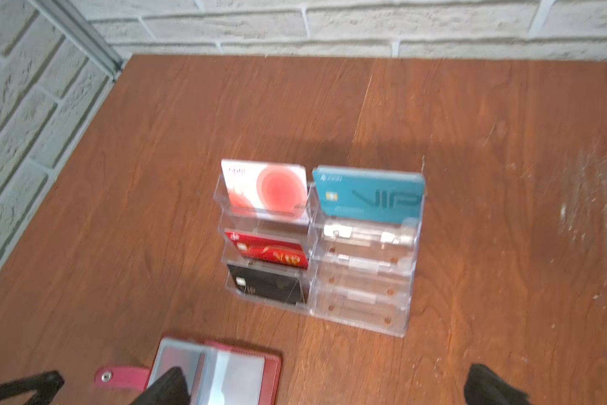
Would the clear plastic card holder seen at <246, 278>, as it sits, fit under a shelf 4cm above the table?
No.
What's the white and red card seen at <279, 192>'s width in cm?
Around 5.5cm.
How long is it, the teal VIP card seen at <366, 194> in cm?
Around 8.9cm.
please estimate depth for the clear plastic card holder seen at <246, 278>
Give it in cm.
Around 31.1cm.
